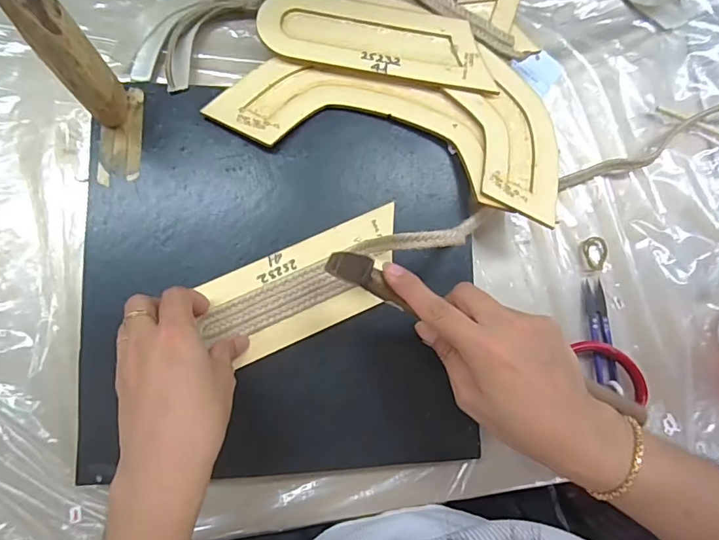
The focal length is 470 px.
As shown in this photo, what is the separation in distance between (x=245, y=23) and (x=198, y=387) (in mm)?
322

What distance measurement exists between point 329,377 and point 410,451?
0.282 feet

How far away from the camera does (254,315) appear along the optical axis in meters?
0.360

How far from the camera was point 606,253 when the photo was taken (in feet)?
1.393

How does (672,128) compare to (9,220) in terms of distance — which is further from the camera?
(672,128)

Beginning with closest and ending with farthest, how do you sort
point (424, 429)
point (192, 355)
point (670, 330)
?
point (192, 355), point (424, 429), point (670, 330)

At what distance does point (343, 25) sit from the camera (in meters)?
0.402

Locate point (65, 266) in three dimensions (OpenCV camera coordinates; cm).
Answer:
(-23.3, -0.2, 37.1)

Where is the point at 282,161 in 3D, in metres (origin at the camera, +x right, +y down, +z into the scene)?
(-0.063, -0.087, 0.381)

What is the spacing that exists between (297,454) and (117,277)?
19.2 cm

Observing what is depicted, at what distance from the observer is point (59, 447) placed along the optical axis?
355mm

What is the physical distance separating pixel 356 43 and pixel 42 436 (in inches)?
15.71

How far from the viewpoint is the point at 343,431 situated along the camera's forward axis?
1.192 feet

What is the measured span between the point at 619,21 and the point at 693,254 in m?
0.229

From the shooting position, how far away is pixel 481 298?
311mm

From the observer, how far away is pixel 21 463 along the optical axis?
352 millimetres

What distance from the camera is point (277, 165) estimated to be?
0.380 m

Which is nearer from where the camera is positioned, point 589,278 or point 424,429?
point 424,429

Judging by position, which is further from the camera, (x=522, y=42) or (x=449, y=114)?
(x=522, y=42)

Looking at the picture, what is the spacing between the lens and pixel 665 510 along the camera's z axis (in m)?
0.282

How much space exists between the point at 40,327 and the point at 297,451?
0.223 m

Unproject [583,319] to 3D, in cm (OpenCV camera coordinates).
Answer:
(19.6, 4.3, 41.5)

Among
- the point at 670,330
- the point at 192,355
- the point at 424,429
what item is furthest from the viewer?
the point at 670,330
